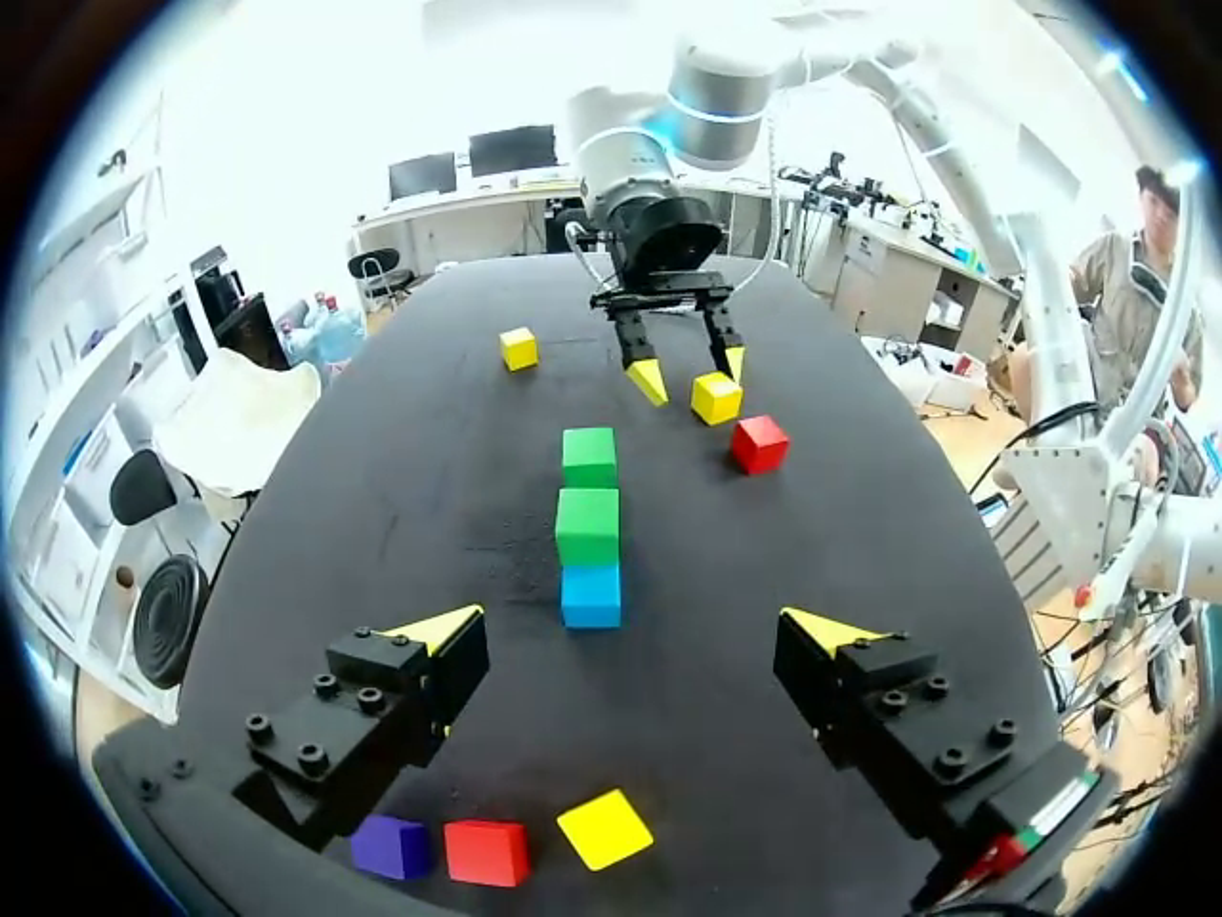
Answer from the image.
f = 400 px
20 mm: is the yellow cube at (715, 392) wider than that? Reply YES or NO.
YES
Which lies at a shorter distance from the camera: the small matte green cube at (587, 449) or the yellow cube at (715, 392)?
the small matte green cube
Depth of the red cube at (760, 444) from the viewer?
27.9 cm
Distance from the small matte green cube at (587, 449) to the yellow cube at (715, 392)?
14.0 cm
